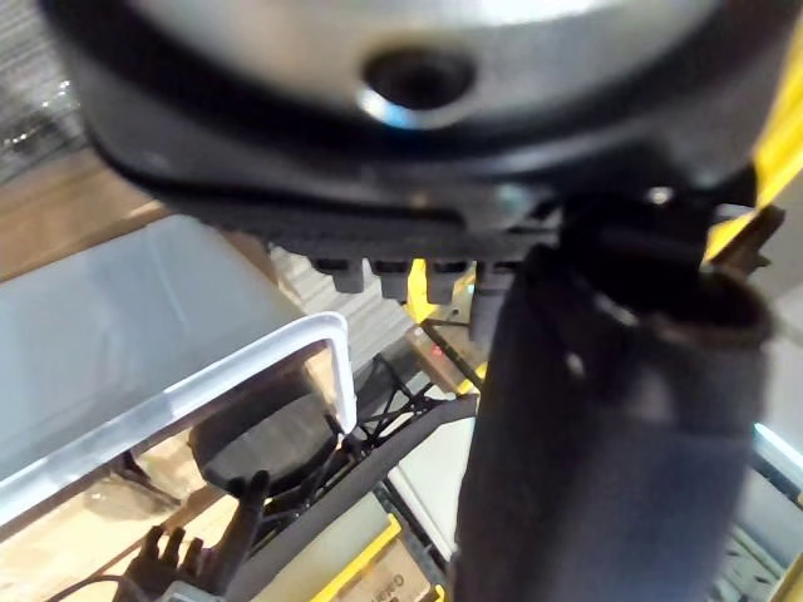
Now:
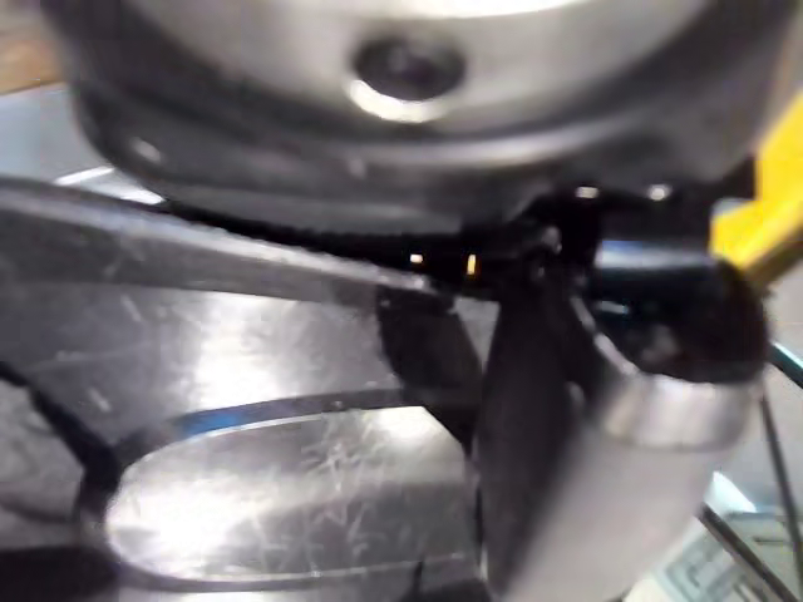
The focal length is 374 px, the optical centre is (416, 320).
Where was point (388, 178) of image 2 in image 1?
moved
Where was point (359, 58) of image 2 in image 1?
moved
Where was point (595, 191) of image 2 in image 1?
moved
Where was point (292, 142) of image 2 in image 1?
moved
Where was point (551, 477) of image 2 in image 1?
on the gripper
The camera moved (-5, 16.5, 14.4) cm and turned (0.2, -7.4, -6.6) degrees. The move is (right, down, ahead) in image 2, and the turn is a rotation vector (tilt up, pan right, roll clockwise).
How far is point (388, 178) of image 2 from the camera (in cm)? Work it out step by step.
Same point in image 1: it moved, so can't triangulate
Depth ~ 5.3 cm
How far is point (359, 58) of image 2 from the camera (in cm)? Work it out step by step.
Same point in image 1: it moved, so can't triangulate
Depth ~ 4.2 cm
